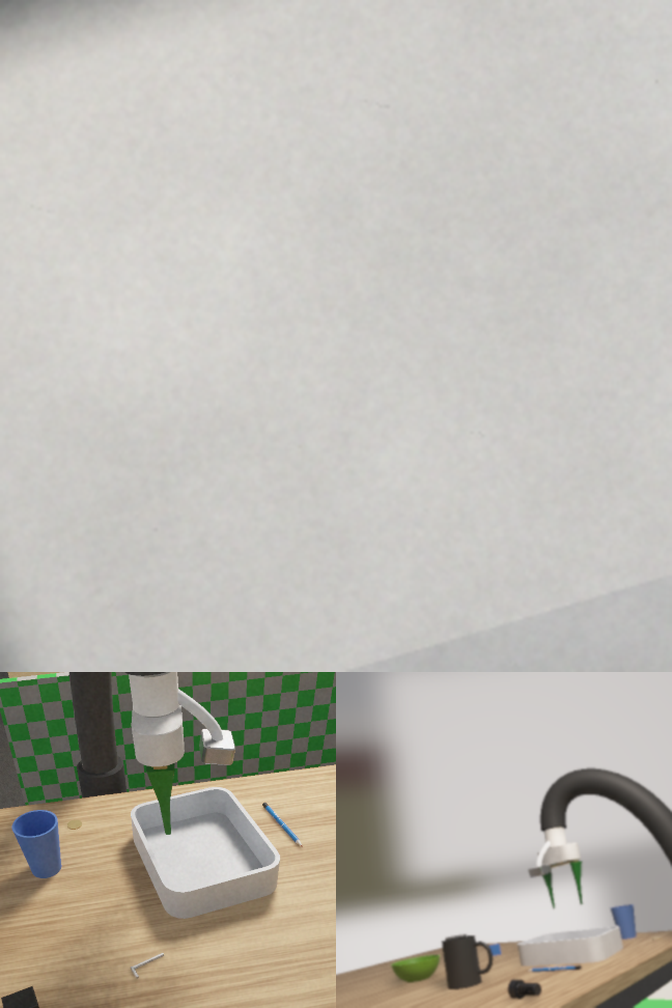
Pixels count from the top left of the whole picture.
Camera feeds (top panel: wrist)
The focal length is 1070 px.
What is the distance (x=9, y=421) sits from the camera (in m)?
0.215

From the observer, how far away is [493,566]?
20.7cm

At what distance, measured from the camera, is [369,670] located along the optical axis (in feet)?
0.688

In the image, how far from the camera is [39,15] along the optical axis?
20.3 centimetres

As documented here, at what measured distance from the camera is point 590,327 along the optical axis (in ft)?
0.648

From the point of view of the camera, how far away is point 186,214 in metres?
0.205

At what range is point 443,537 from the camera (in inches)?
8.15
